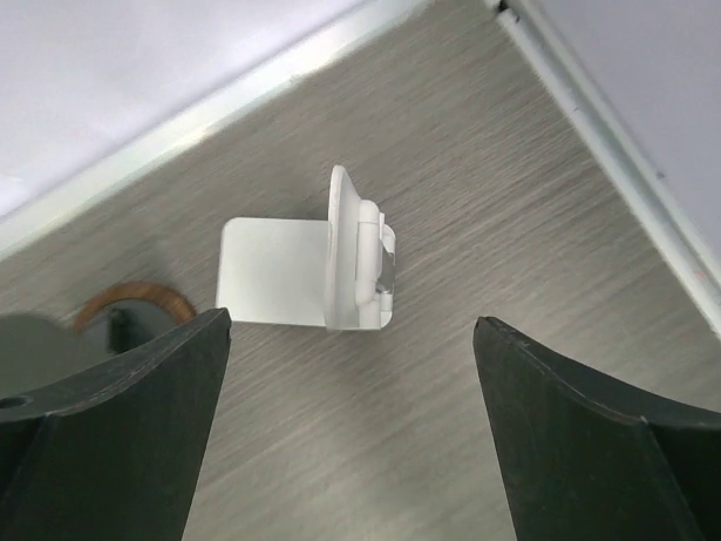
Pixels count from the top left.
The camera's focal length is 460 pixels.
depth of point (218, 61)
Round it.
Around 31 cm

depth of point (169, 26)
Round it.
Around 26 cm

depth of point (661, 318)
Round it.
Around 28 cm

